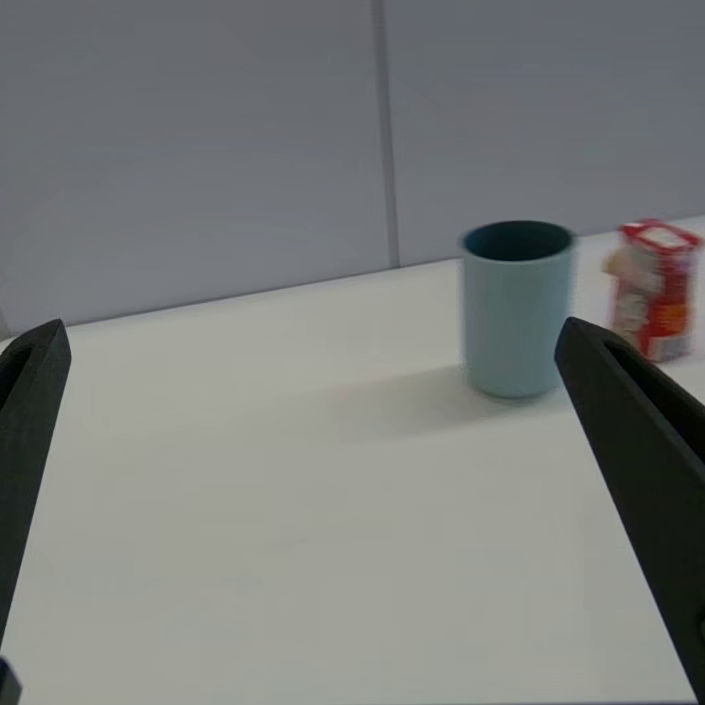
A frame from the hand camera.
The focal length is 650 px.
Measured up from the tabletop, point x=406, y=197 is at 71 mm.
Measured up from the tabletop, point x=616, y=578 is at 0 mm.
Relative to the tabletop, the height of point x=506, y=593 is 0 mm.
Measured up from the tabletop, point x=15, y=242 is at 97 mm.
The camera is 269 mm above the tabletop.
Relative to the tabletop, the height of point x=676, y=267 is 70 mm.
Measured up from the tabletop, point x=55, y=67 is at 236 mm.
